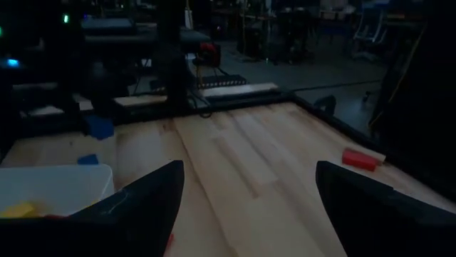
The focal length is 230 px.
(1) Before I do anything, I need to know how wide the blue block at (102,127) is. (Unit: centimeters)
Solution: Looks like 3.9 centimetres.
